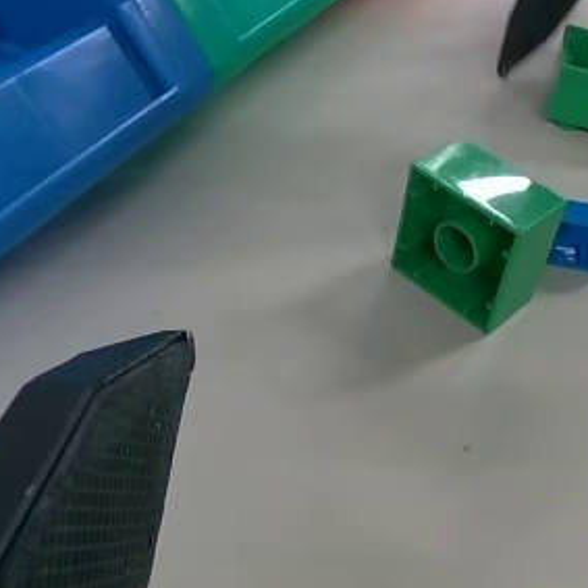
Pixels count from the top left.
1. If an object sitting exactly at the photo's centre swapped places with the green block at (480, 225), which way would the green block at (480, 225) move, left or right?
left
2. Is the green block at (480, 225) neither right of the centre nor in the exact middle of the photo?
no
